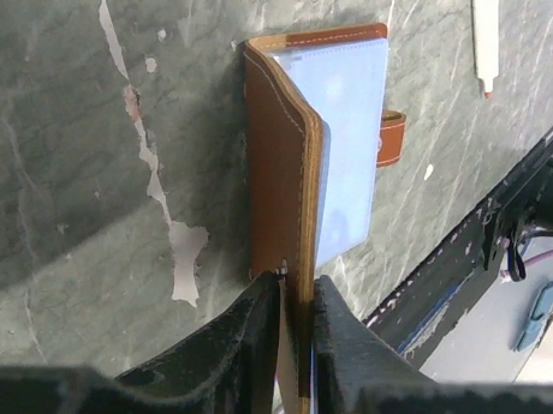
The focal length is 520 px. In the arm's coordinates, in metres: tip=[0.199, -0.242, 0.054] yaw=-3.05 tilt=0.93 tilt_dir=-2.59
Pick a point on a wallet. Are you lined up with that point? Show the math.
Wallet: pixel (305, 228)
Where the gripper would land if it went straight down: (184, 222)
Error right in the image ≈ -0.009 m, ignoring height (the point only appears right of the landing spot because of the viewpoint)
Error up in the image ≈ 0.027 m
Image right, in the arm's axes = (cos(yaw), sin(yaw)) = (cos(-3.05), sin(-3.05)) = (-0.996, -0.091)
Image up, in the arm's axes = (-sin(yaw), cos(yaw)) = (0.091, -0.996)
Move = error right · image right + error up · image up = -0.009 · (-0.996, -0.091) + 0.027 · (0.091, -0.996) = (0.011, -0.026) m
Goal = tip + move = (0.199, -0.242) + (0.011, -0.026) = (0.210, -0.268) m
Length of the move = √(0.011² + (-0.026)²) = 0.028 m
Lined up (within 0.02 m)? 0.028 ≥ 0.02, so no
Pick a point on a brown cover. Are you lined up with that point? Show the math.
Brown cover: pixel (285, 124)
Where the gripper would land if it went straight down: (184, 222)
Error right in the image ≈ 0.005 m
Error up in the image ≈ 0.045 m
Image right, in the arm's axes = (cos(yaw), sin(yaw)) = (cos(-3.05), sin(-3.05)) = (-0.996, -0.091)
Image up, in the arm's axes = (-sin(yaw), cos(yaw)) = (0.091, -0.996)
Move = error right · image right + error up · image up = 0.005 · (-0.996, -0.091) + 0.045 · (0.091, -0.996) = (-0.001, -0.045) m
Goal = tip + move = (0.199, -0.242) + (-0.001, -0.045) = (0.198, -0.287) m
Length of the move = √((-0.001)² + (-0.045)²) = 0.045 m
Lined up (within 0.02 m)? 0.045 ≥ 0.02, so no
